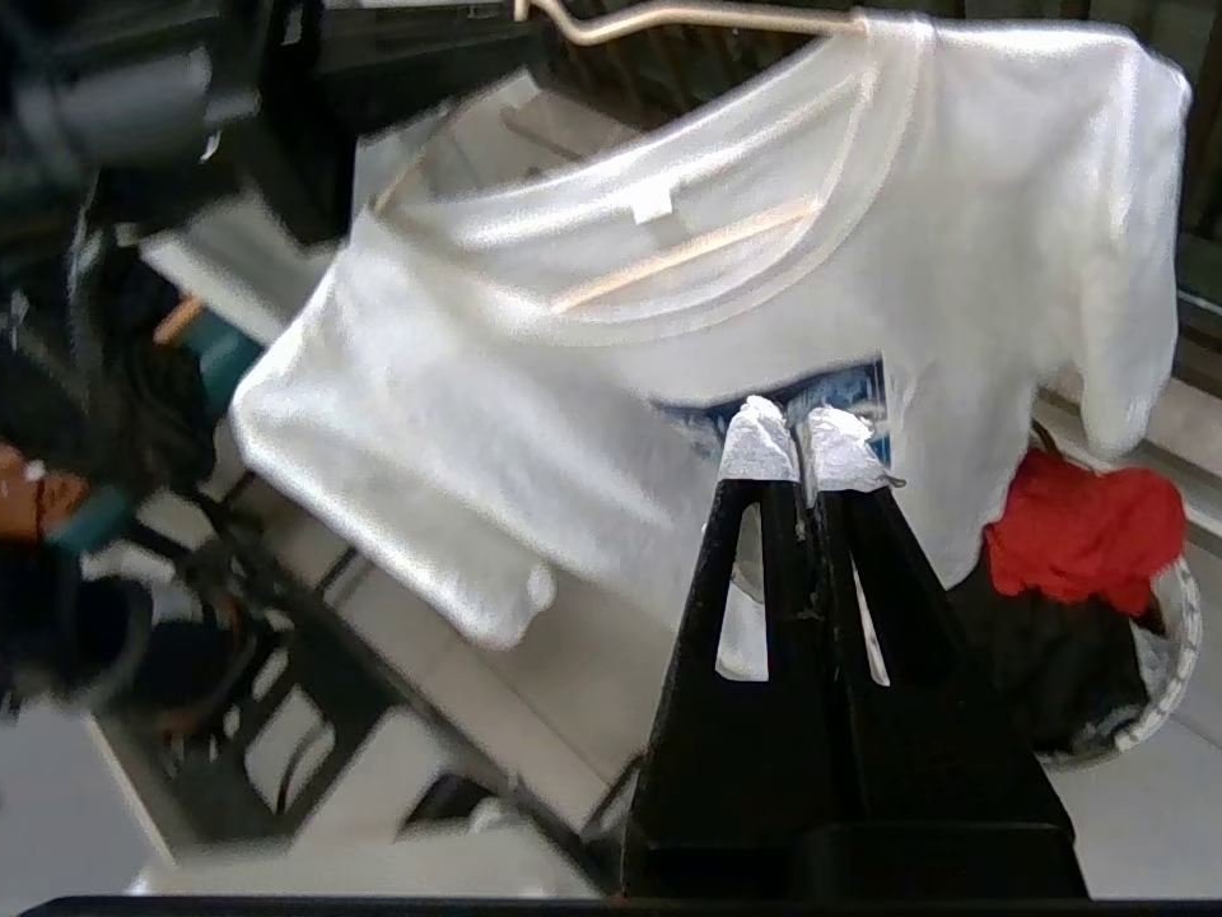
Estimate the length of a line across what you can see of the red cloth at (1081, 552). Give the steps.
True size ≈ 15.0 cm
Edge pixels: (1072, 602), (1096, 474)
Size in pixels = √((1096 − 1072)² + (602 − 474)²) = 130 px
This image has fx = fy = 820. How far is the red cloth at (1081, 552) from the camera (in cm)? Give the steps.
Depth = focal length × true size / size in pixels = 820 × 15.0 / 130 = 94.6 cm
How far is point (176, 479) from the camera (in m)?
1.111
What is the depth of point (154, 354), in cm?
111.5
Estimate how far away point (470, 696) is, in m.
1.457
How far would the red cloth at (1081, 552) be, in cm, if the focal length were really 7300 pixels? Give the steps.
Depth = focal length × true size / size in pixels = 7300 × 15.0 / 130 = 842.3 cm
